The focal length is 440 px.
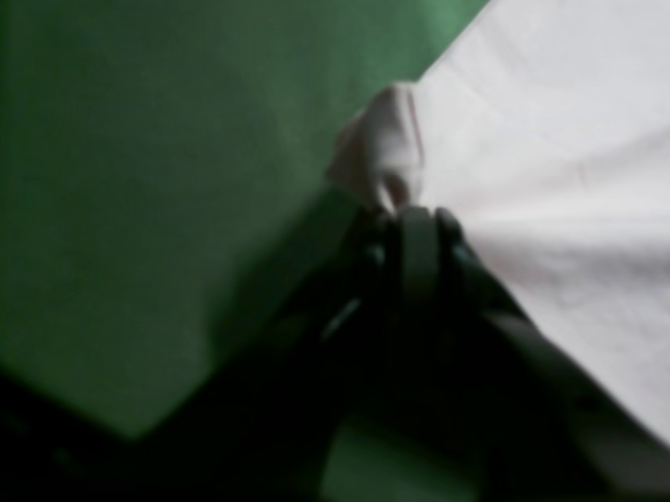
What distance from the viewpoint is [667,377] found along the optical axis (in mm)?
180

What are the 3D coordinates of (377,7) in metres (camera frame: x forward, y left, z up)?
(0.198, -0.020, 0.110)

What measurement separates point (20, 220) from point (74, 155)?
26mm

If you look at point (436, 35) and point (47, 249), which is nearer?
point (47, 249)

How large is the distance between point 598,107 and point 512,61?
0.051 m

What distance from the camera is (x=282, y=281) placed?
165 millimetres

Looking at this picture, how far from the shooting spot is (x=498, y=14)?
0.213 metres

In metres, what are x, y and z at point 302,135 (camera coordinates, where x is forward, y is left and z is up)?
(0.178, 0.012, 0.046)

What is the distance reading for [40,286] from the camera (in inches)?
5.96

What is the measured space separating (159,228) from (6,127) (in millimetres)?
57

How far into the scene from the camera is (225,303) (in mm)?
160

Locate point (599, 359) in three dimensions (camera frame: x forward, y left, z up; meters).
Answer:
(0.177, -0.117, -0.048)

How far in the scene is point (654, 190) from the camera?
0.656 ft

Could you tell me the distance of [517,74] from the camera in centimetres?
20.4

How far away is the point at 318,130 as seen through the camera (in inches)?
7.08

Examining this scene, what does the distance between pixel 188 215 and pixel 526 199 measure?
13.9 cm

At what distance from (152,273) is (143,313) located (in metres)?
0.014

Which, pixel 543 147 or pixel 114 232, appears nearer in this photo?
pixel 114 232

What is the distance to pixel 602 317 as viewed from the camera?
0.181 m

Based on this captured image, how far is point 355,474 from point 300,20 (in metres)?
0.180

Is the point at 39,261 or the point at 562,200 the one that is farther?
the point at 562,200
